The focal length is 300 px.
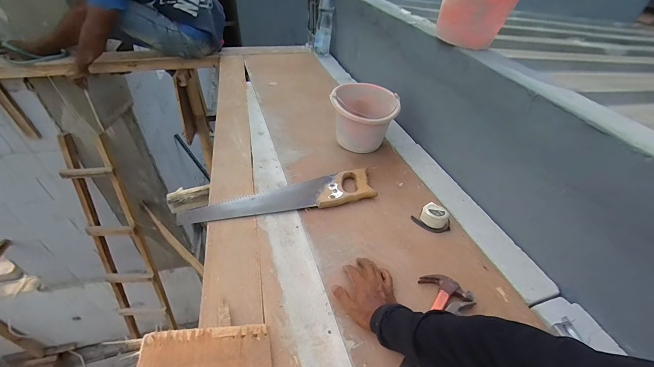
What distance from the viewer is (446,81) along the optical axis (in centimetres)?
91.2

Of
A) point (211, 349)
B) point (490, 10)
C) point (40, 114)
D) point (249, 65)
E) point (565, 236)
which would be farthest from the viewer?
point (40, 114)

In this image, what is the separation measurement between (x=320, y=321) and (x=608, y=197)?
23.03 inches

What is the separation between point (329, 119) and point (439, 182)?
505 mm

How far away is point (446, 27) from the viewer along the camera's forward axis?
88.7cm

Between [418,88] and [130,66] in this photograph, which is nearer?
[418,88]

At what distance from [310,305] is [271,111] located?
855mm

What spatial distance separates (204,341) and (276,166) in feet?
1.778

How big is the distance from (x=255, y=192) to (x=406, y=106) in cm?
65.8

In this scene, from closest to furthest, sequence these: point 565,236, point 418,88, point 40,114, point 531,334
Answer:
point 531,334, point 565,236, point 418,88, point 40,114

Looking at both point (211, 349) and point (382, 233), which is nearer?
point (211, 349)

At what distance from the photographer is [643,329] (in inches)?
21.02

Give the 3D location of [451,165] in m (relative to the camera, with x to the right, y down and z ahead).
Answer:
(0.391, -0.055, 0.928)

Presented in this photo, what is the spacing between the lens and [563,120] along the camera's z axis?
58.5 cm

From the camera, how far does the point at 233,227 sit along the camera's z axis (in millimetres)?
742

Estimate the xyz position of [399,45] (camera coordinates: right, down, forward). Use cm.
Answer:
(26.6, -50.3, 108.2)

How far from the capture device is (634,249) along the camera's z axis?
0.518 m

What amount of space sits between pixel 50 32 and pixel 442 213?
2.005m

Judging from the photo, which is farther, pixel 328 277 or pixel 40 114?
pixel 40 114

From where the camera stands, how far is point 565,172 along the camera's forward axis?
0.612 m

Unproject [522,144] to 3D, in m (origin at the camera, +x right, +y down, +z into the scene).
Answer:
(0.447, -0.090, 0.678)

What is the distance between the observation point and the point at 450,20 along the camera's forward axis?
34.09 inches

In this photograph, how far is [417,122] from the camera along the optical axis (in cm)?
108.5
